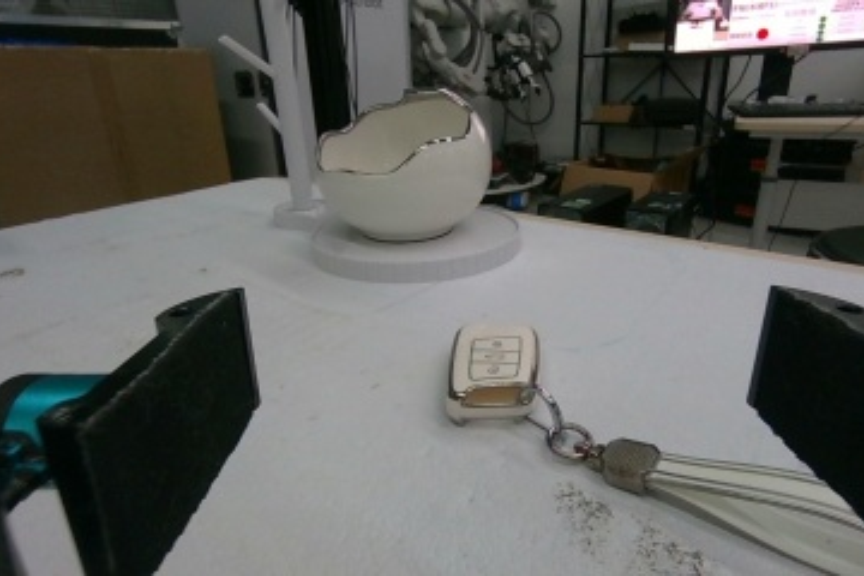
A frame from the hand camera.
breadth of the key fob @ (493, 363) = 0.035m
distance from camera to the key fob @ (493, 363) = 0.224m
